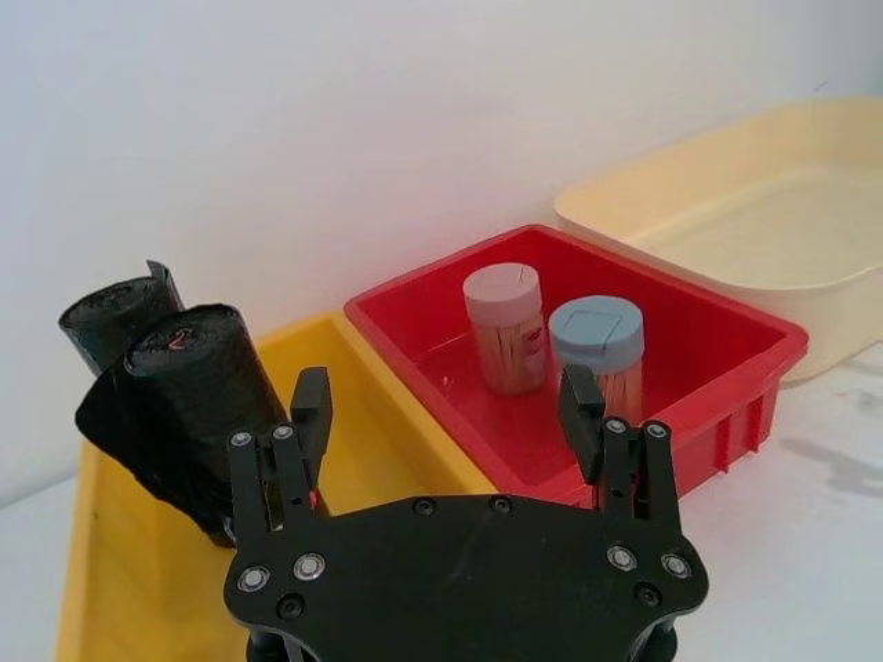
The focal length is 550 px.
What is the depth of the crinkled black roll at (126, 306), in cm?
24.3
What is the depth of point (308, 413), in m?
0.16
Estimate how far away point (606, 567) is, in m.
0.10
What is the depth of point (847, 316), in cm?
34.4
